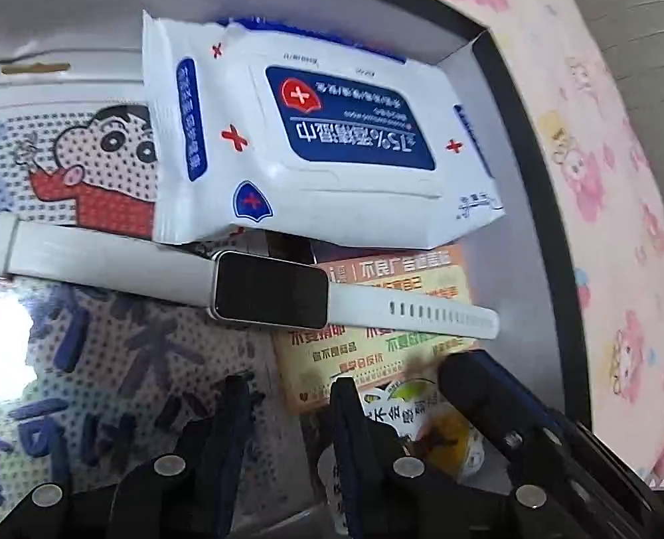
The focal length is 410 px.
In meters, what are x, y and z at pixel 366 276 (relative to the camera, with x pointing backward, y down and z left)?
(-0.174, 0.003, -0.015)

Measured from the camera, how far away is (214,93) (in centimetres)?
12.3

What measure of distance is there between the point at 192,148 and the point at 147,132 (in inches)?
1.13

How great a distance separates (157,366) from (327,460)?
0.07 meters

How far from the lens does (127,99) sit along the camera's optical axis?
12.5cm

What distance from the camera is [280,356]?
146 millimetres

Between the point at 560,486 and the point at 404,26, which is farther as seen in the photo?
the point at 404,26

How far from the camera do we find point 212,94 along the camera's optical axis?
0.12 m

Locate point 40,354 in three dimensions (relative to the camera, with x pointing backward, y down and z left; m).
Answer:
(-0.096, 0.025, 0.086)

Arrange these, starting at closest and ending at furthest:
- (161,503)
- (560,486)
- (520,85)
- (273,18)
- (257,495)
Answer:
(161,503)
(560,486)
(257,495)
(273,18)
(520,85)

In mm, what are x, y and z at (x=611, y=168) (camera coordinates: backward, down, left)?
(-356, -109, -305)

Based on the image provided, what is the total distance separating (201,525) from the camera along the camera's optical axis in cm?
6.2

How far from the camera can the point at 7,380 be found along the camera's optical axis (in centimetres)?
8.9

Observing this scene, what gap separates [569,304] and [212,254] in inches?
6.48

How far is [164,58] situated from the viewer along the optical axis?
119 millimetres

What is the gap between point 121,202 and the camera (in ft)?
0.39

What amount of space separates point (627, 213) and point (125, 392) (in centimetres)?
46.0

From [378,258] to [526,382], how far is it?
11.0cm

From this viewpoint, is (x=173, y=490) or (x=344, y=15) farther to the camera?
(x=344, y=15)

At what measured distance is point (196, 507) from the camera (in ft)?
0.22

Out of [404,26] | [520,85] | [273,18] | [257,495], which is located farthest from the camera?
[520,85]

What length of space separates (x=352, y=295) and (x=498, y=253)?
0.10 metres
